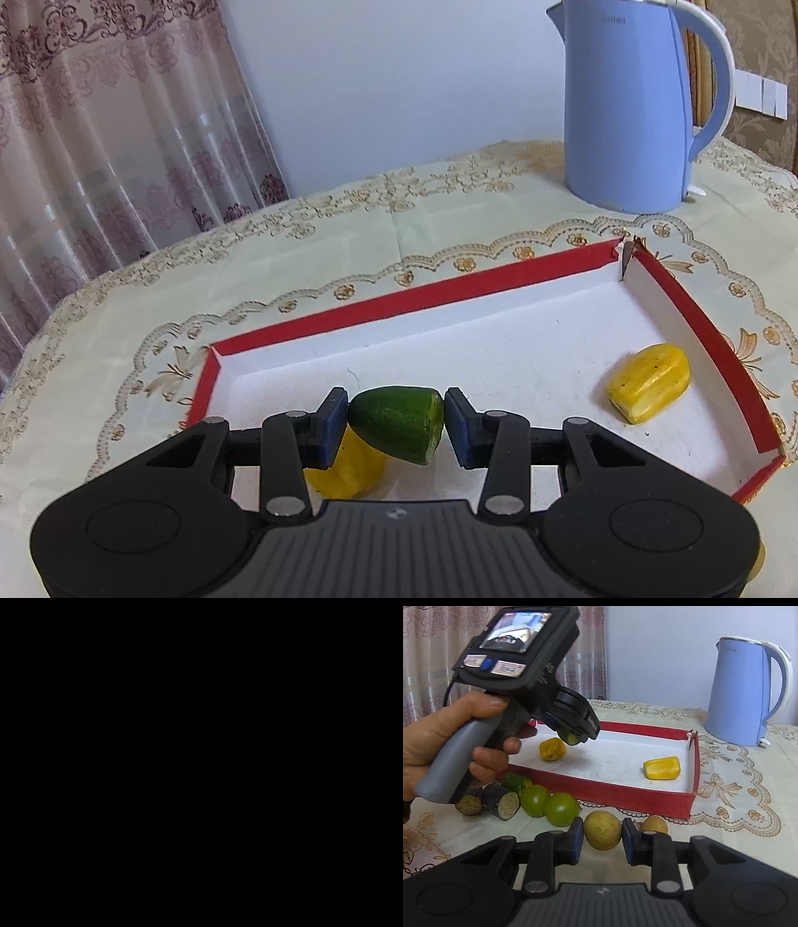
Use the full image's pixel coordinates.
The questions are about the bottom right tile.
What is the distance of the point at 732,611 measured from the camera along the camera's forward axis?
0.789 metres

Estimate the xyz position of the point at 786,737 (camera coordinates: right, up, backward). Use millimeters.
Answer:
(516, 81, -461)

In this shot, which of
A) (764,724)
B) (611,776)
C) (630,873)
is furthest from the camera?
(764,724)

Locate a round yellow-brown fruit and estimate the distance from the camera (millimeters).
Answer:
[603, 829], 132 millimeters

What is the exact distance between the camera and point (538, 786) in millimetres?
242

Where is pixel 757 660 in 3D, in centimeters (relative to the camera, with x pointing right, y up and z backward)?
(31.6, 21.5, -33.4)

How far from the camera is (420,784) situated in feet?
0.437

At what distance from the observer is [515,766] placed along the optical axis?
27.4 cm

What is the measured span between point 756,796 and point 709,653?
103.4 centimetres

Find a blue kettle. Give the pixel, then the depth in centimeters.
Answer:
(742, 691), 37.7 centimeters

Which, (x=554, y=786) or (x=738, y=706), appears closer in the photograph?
(x=554, y=786)

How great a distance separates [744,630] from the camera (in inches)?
31.70

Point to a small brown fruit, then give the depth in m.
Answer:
(655,824), 0.198 m

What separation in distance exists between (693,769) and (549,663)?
0.765ft

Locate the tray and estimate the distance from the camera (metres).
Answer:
(633, 799), 0.236 metres

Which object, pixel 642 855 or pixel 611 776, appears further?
pixel 611 776

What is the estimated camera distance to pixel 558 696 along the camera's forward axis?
0.188m

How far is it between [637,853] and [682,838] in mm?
135

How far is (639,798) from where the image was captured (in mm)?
233

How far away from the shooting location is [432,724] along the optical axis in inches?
5.29

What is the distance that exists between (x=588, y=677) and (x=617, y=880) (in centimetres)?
140.8
